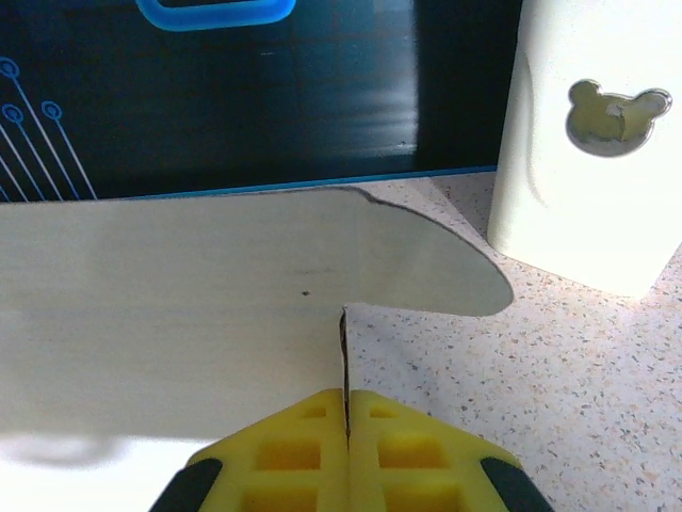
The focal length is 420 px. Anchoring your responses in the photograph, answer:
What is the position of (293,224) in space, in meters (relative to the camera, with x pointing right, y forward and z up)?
(-0.044, 0.373, 0.032)

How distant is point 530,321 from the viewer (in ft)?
0.899

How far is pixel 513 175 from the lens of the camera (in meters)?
0.281

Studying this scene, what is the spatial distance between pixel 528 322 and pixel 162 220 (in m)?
0.325

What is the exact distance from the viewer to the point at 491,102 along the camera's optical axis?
405 mm

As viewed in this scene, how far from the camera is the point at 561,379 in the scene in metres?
0.241

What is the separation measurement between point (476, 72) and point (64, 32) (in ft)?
1.187

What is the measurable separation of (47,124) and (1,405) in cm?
27.7

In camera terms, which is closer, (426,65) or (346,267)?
(346,267)

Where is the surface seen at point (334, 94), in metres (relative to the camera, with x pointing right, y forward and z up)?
(-0.008, 0.393, 0.156)

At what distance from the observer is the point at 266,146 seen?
423 millimetres

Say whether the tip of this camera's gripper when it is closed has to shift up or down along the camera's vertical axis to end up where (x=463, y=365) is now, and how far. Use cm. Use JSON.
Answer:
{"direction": "down", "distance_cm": 2.9}

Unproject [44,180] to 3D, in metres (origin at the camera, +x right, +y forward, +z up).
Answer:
(-0.314, 0.435, 0.084)

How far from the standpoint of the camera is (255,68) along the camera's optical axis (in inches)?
14.75

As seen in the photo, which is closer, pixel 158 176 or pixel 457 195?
pixel 457 195

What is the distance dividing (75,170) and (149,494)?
1.166 ft

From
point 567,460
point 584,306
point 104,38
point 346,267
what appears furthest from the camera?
point 104,38

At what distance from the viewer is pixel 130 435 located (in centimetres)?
22.6

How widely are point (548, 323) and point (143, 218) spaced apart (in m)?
0.358

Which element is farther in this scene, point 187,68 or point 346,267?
point 187,68

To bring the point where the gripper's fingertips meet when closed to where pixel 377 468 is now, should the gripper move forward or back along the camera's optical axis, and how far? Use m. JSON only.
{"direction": "back", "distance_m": 0.032}

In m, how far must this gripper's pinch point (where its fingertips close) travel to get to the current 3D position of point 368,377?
0.162

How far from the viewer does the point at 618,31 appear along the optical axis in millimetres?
199

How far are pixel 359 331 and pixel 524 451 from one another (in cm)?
11.7

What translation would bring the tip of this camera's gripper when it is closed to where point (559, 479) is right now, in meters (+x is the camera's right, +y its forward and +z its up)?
(0.104, 0.108, -0.072)

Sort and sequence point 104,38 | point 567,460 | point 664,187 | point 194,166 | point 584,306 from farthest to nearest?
point 194,166 > point 104,38 > point 584,306 > point 664,187 > point 567,460

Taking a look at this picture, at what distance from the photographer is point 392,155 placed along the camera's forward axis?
0.436 meters
